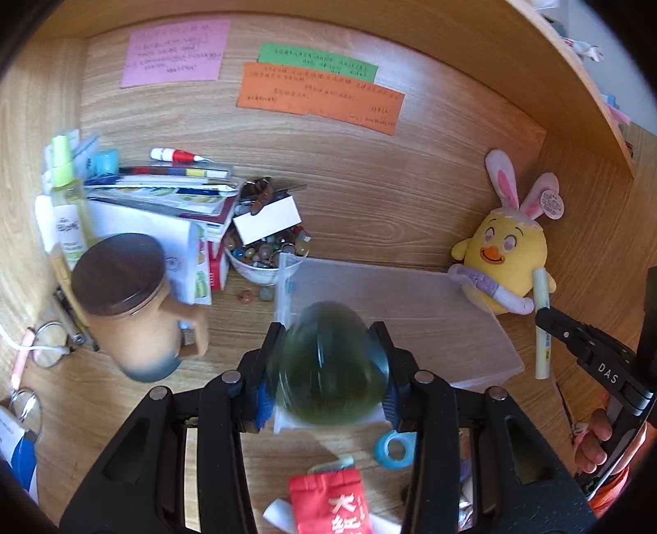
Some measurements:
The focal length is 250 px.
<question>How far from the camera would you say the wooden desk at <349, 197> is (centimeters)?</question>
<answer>~35.5 cm</answer>
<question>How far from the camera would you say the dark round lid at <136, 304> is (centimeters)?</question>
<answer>~13.0 cm</answer>
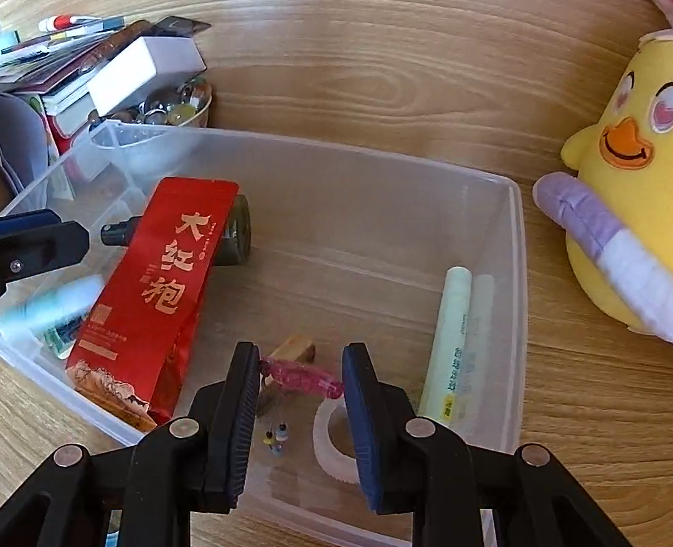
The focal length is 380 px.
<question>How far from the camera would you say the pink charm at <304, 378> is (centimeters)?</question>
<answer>~12.8 cm</answer>
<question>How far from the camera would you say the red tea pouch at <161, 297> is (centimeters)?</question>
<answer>~16.9 cm</answer>
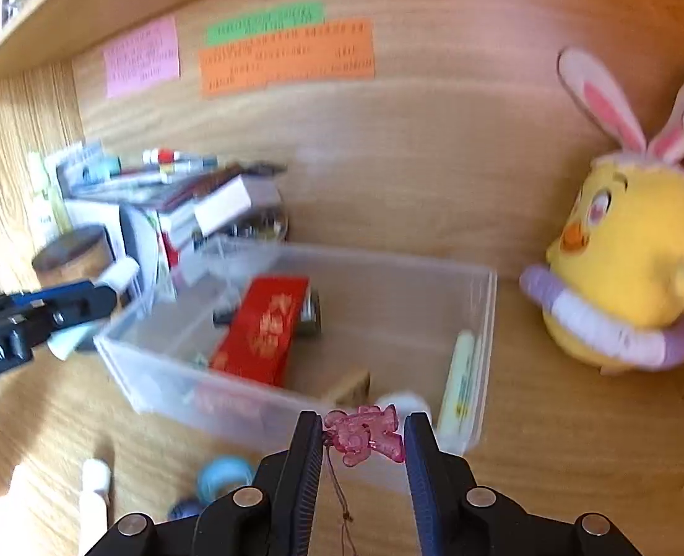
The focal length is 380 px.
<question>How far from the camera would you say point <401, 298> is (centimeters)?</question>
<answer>~31.0 cm</answer>
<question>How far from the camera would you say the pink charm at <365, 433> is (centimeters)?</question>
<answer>~12.0 cm</answer>
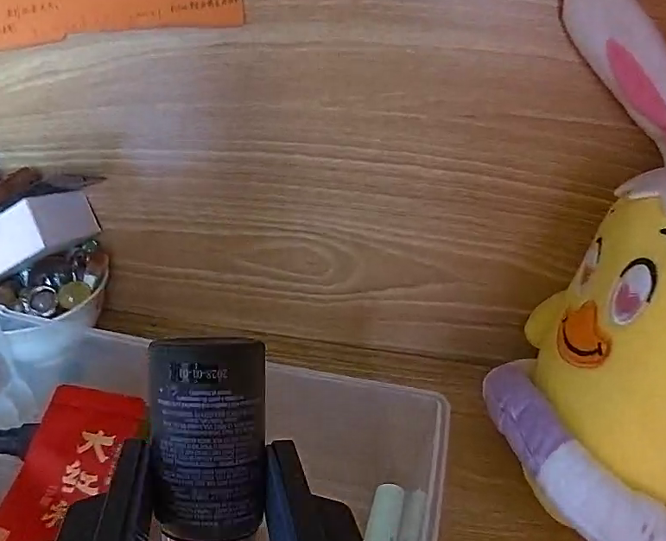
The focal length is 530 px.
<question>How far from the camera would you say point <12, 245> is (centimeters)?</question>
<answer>~28.5 cm</answer>
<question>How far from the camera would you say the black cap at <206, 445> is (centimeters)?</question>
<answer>~9.9 cm</answer>
